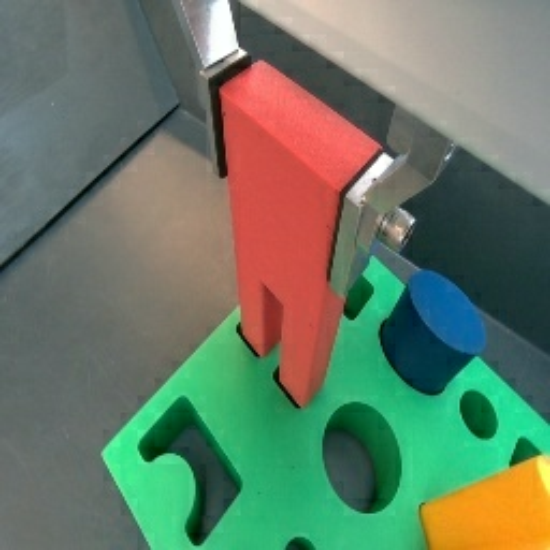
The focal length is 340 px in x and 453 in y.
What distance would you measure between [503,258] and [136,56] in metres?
0.430

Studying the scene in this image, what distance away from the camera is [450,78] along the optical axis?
2.57 inches

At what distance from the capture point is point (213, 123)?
141mm

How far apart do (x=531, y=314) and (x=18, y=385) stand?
0.454m

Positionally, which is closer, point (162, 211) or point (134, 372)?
point (134, 372)

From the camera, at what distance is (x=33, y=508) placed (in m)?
0.237

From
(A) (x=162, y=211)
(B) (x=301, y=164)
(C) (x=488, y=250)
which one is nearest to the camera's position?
(B) (x=301, y=164)

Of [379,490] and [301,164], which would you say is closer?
[301,164]

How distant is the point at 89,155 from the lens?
36.3 cm

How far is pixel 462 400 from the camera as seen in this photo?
0.256 metres

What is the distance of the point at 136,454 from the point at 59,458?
0.289ft

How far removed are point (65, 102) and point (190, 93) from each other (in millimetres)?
140

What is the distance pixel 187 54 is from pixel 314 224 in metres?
0.351

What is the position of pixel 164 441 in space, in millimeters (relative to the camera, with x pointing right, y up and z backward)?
(-77, -92, -247)

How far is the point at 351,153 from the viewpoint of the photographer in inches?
4.50

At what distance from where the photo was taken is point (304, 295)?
15.5 centimetres

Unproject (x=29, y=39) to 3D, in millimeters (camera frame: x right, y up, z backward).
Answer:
(-242, 178, -335)

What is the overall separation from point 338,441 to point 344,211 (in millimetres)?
197

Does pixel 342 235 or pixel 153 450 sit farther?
pixel 153 450

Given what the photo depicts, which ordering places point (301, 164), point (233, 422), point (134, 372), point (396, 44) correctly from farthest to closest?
point (134, 372)
point (233, 422)
point (301, 164)
point (396, 44)

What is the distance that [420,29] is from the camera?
6.5cm

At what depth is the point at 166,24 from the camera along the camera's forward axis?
0.399 m

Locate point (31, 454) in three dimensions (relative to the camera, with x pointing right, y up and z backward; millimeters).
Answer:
(-180, -102, -251)
